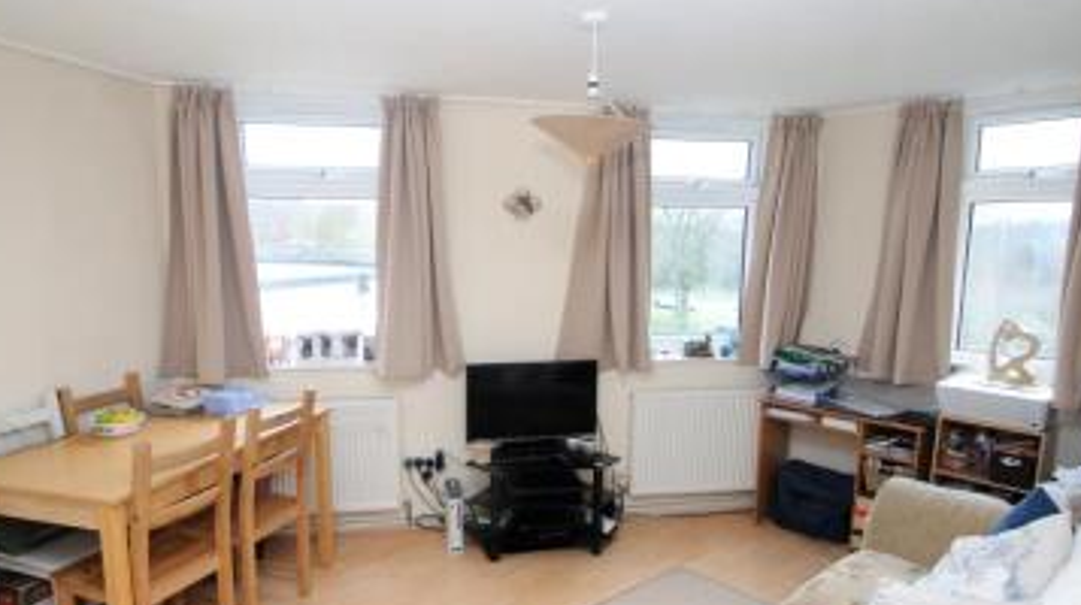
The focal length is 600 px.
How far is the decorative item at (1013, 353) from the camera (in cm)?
281.1
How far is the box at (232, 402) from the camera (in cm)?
288.6
